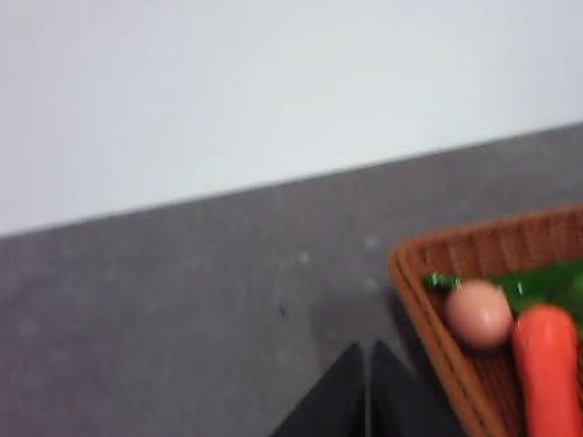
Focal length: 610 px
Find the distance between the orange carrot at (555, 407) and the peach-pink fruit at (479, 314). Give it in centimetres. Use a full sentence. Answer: A straight line from the orange carrot at (555, 407) to the peach-pink fruit at (479, 314) would be 8.4 centimetres long.
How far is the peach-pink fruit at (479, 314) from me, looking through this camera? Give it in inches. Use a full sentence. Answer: The peach-pink fruit at (479, 314) is at a depth of 15.4 inches.
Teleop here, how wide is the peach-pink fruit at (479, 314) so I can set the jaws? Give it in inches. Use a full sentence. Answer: A grasp on the peach-pink fruit at (479, 314) requires a jaw opening of about 1.7 inches.
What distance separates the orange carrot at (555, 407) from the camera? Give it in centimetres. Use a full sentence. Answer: In this image, the depth of the orange carrot at (555, 407) is roughly 32.1 centimetres.
